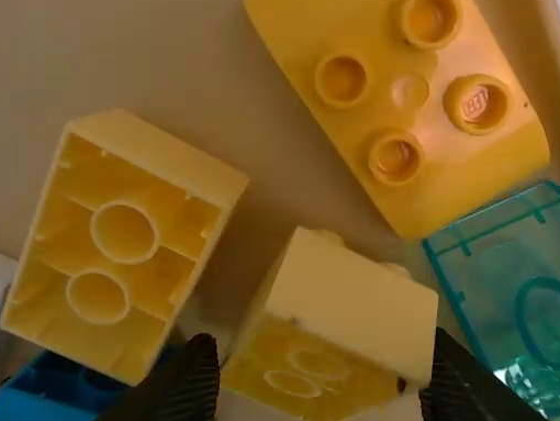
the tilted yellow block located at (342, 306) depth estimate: 7.7cm.
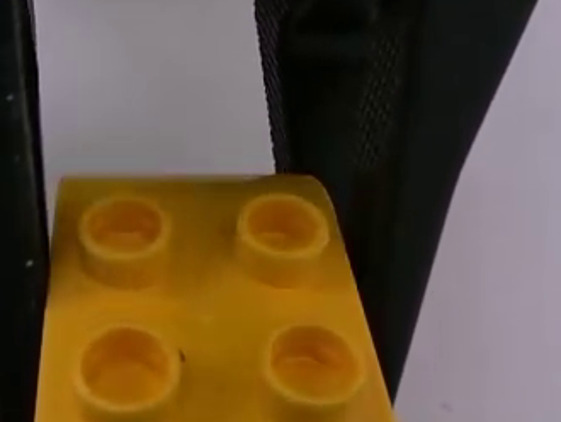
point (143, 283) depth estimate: 7.2cm.
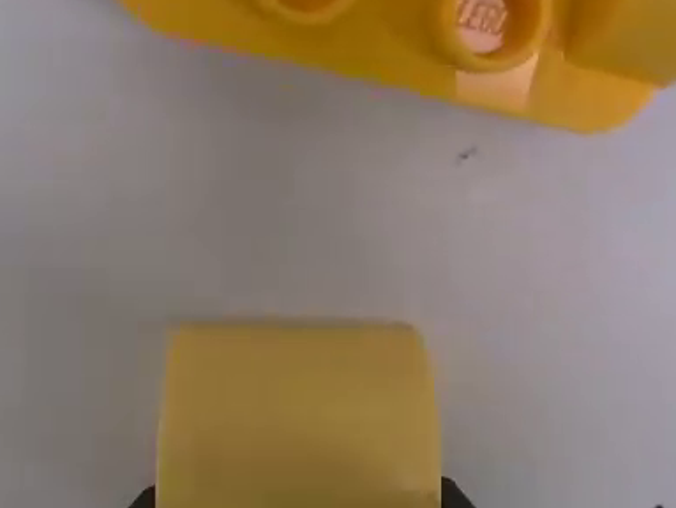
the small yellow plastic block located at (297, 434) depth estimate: 7.6cm.
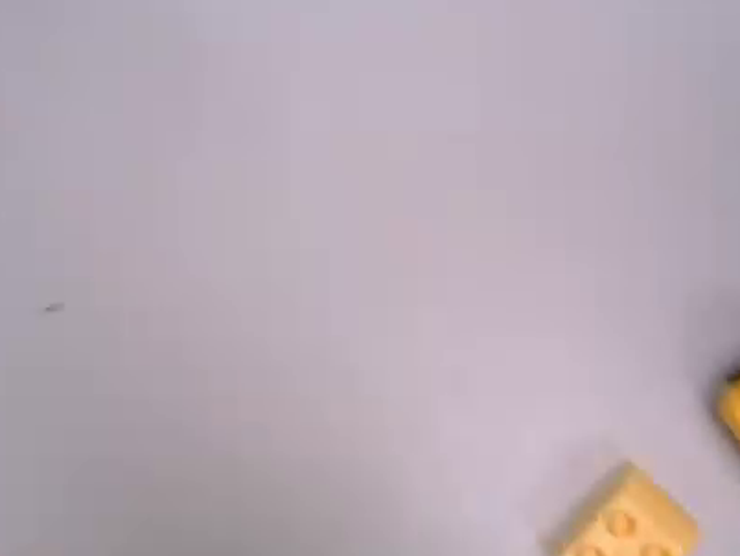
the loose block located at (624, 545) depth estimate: 24.0cm.
